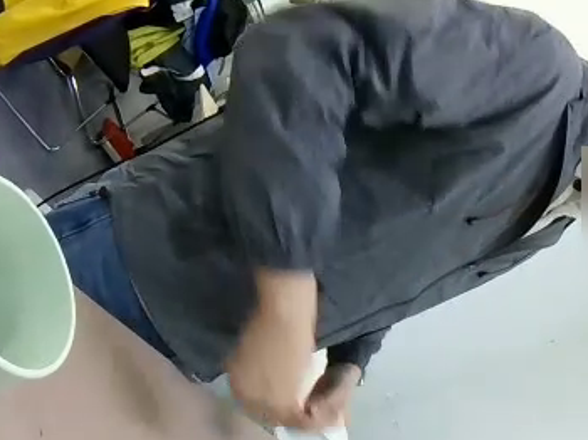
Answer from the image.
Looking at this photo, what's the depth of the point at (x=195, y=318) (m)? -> 0.753m
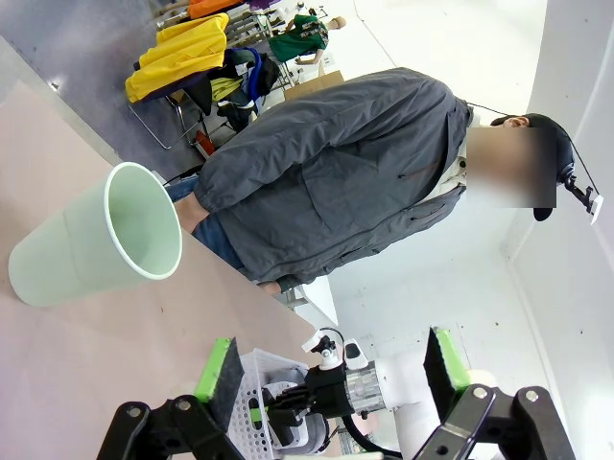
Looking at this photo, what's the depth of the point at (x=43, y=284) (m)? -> 0.216m
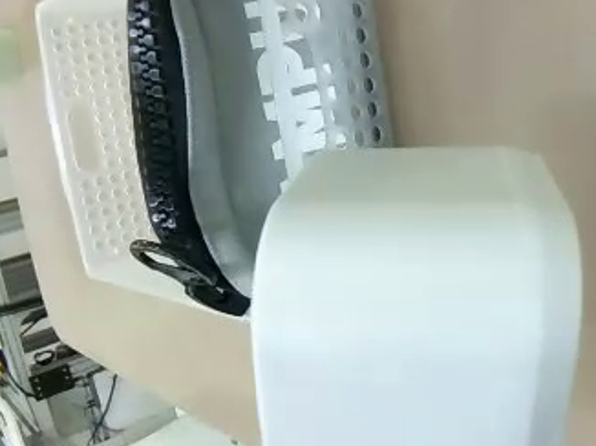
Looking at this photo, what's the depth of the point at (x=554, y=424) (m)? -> 0.083m
